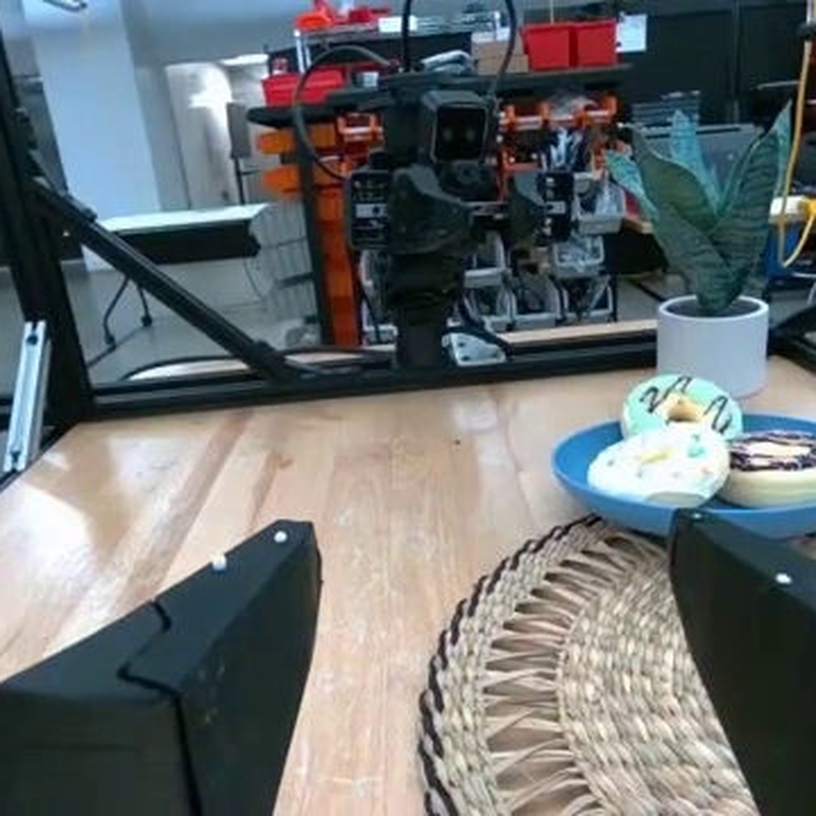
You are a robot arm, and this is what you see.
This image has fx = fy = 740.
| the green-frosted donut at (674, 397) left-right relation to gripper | right |
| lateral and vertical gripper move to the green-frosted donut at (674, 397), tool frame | right: 162 millimetres / down: 117 millimetres |
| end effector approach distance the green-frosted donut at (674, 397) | 394 millimetres |
